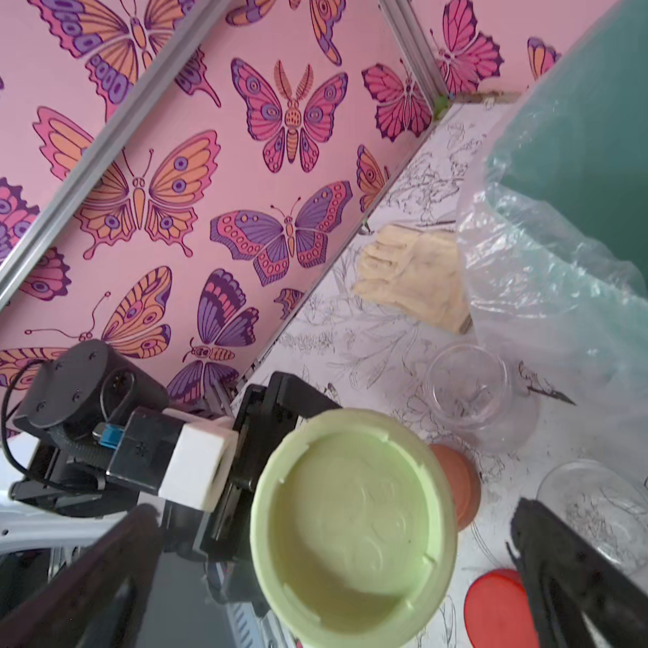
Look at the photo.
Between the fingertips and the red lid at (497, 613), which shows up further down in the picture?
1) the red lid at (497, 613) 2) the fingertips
1
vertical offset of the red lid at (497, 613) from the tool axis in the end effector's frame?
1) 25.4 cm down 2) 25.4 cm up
1
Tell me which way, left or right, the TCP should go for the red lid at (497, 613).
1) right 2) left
1
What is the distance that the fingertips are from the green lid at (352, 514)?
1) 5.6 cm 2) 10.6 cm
1
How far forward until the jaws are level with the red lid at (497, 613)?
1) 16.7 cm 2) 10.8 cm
2
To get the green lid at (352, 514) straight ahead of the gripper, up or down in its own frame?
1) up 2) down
2
